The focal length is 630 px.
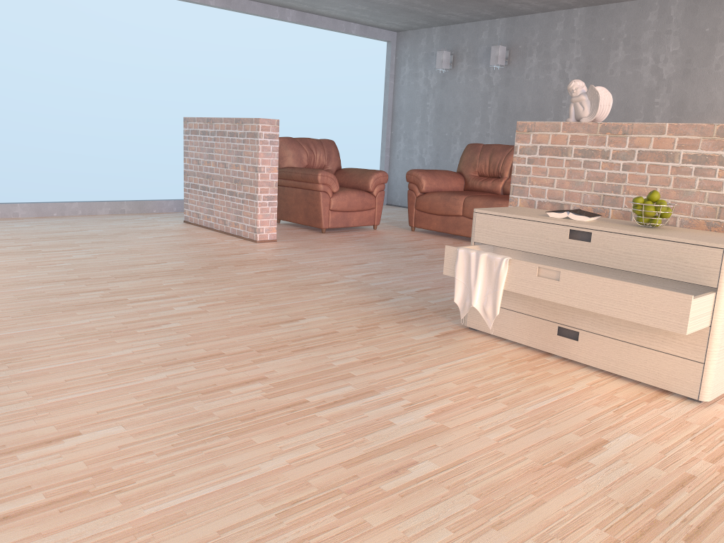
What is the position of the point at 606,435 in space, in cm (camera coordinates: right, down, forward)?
(81, 54, 207)

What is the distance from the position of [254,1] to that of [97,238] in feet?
12.3

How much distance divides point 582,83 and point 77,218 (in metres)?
5.14

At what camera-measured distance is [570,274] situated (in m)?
2.48

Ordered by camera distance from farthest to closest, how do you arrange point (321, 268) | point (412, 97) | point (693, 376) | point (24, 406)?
point (412, 97), point (321, 268), point (693, 376), point (24, 406)

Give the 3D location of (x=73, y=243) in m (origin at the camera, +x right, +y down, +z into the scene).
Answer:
(-2.28, -0.22, 4.97)

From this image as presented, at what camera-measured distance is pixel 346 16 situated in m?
8.04

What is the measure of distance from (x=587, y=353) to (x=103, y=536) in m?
2.02

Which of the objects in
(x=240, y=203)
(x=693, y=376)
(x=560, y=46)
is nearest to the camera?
(x=693, y=376)

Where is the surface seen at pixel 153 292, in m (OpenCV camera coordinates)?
(-1.20, 0.12, 3.59)

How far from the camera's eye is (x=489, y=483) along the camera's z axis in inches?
68.1

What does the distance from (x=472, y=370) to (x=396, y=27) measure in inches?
278

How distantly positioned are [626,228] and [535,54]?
5369 millimetres

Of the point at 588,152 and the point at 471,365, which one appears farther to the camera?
the point at 588,152

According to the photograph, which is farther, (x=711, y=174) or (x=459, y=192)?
(x=459, y=192)

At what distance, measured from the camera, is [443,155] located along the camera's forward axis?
853cm

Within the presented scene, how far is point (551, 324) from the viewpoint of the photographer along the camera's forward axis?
9.20 feet

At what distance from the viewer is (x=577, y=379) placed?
2564 mm

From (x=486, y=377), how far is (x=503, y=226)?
0.78 m

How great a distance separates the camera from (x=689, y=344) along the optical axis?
236cm

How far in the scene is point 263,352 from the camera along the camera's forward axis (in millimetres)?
2685

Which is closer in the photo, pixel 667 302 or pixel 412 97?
pixel 667 302

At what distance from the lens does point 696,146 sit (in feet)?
8.86
